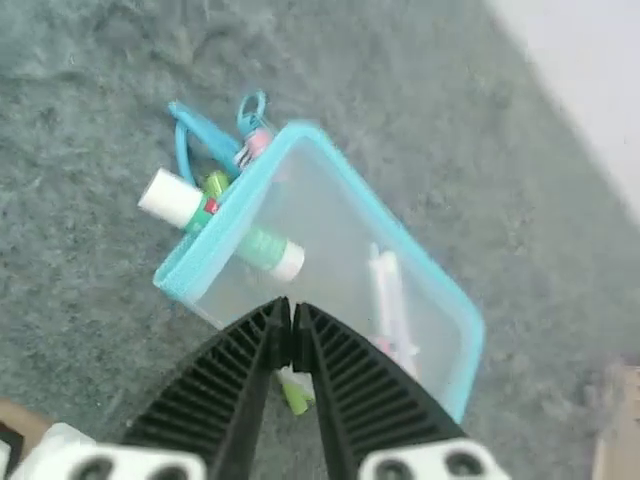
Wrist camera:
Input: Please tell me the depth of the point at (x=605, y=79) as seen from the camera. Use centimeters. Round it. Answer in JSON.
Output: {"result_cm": 44}
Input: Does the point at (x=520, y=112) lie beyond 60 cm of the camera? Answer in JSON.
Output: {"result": false}
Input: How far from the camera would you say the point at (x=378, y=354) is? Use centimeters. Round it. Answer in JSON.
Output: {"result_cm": 11}
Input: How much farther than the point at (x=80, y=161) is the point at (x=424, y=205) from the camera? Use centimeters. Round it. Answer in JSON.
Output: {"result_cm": 12}
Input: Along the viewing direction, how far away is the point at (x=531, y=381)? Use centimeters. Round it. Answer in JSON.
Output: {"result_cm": 36}
